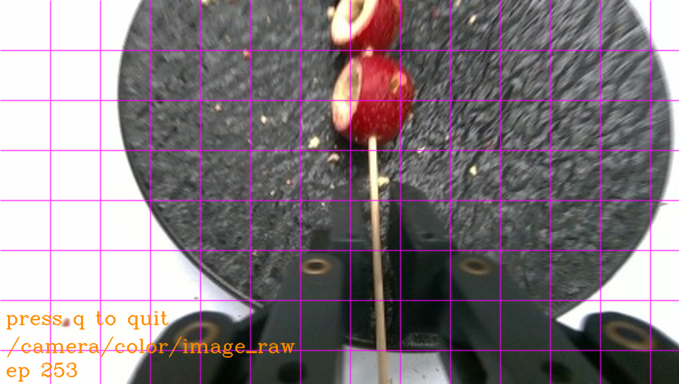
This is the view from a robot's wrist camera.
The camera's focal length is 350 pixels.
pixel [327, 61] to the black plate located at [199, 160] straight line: 0.067 metres.
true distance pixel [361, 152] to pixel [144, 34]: 0.094 metres.
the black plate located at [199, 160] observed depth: 0.121 metres.
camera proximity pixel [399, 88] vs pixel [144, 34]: Pixel [399, 88].
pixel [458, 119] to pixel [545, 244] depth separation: 0.023 metres.
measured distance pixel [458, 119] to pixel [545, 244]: 0.057 metres.
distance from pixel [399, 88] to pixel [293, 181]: 0.050 metres.
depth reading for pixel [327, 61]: 0.146 metres.
